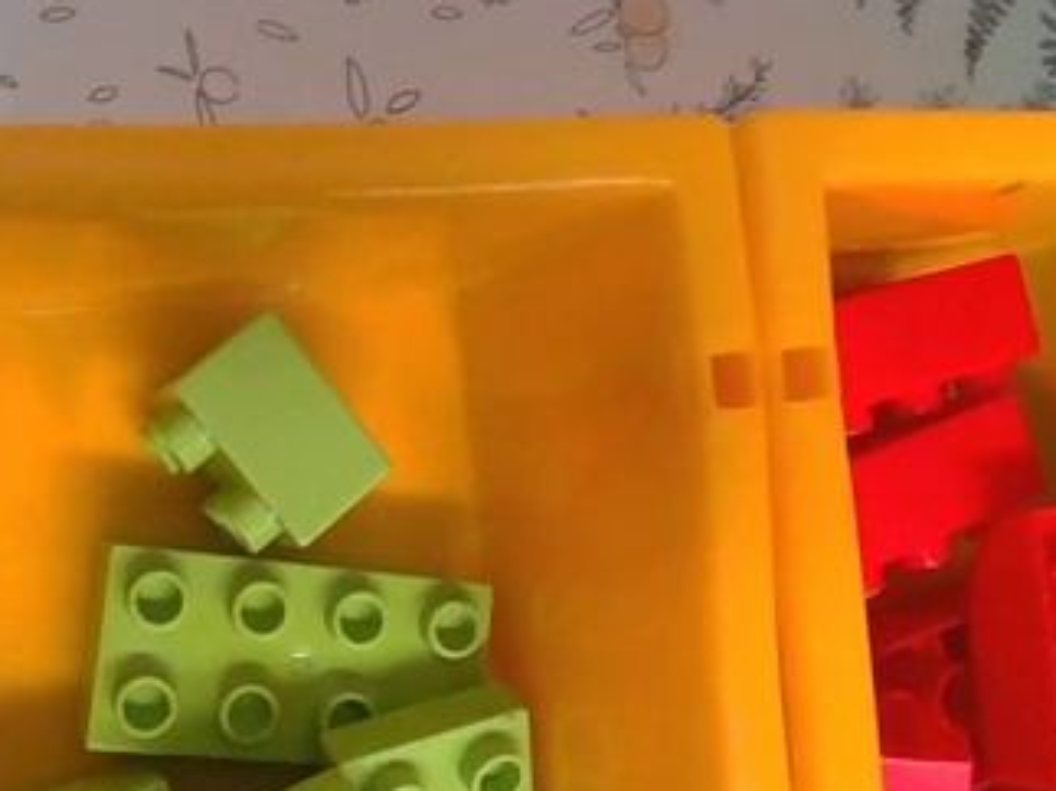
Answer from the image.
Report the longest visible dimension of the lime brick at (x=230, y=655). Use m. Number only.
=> 0.061
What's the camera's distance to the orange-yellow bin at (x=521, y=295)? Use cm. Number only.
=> 20.9
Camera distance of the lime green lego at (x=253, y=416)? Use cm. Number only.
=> 19.3
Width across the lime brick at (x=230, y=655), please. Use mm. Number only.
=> 30
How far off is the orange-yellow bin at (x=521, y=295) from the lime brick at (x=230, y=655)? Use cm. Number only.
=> 7.4
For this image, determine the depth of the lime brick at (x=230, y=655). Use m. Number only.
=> 0.199
